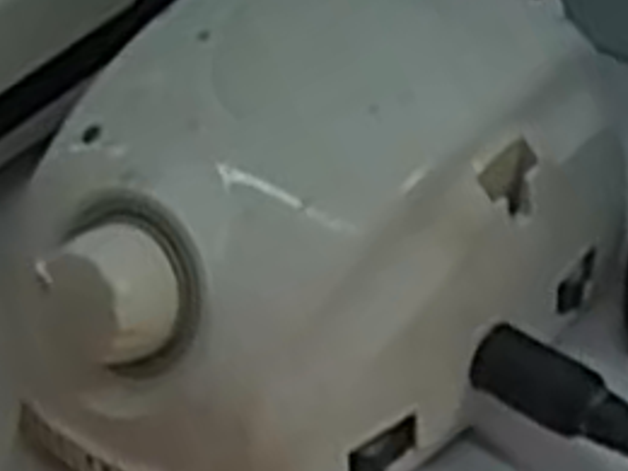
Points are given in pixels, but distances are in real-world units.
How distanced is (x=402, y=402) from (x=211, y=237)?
0.175 ft

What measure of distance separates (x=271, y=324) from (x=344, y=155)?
3.8cm

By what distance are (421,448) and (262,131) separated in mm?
78

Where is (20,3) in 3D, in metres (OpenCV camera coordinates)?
(-0.072, -0.057, 0.387)

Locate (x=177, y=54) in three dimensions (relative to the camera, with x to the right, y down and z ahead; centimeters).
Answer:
(-3.0, -4.0, 35.5)

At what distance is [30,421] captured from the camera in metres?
0.353

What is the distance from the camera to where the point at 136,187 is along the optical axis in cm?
32.8

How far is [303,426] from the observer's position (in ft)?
1.088

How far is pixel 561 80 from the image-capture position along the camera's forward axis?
359 mm

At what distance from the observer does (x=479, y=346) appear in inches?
14.00

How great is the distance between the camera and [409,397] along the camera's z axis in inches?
13.57

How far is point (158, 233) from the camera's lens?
0.331 m

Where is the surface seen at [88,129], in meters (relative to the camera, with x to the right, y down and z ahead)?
(-0.049, -0.023, 0.348)

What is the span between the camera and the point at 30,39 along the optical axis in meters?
0.396

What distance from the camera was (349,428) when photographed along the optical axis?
337 millimetres

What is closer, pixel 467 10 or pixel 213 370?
pixel 213 370

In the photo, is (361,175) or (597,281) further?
(597,281)

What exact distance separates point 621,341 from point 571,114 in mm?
69

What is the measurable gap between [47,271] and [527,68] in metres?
0.113

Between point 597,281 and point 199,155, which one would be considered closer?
point 199,155
